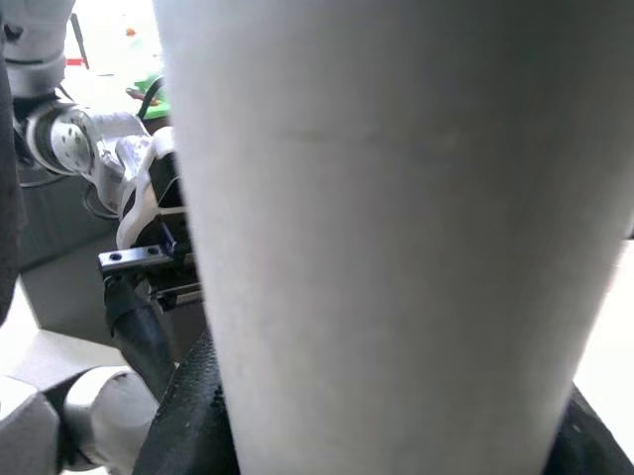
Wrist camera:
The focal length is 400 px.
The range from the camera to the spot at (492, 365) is 5.8 cm.
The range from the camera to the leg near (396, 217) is 5.3 cm.
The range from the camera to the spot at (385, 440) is 6.1 cm.
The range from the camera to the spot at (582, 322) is 6.0 cm.
